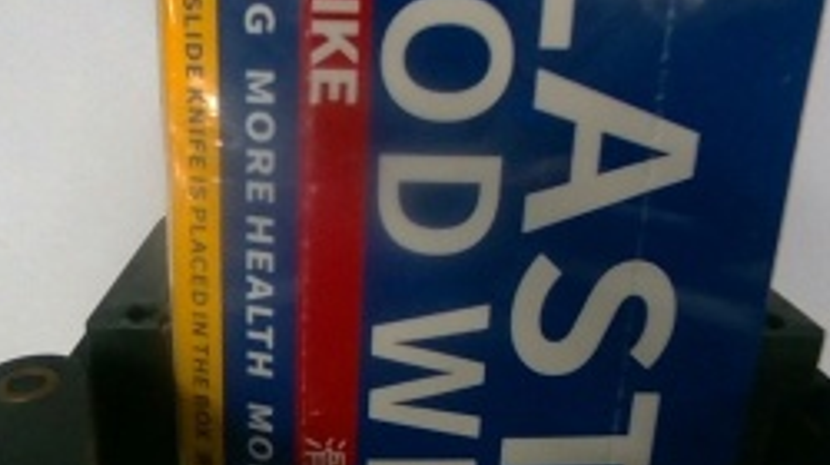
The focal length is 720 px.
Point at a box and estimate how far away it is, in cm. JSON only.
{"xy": [489, 14], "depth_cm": 4.9}
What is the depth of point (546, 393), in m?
0.056
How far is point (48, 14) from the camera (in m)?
0.224
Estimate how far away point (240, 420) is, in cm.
5.7
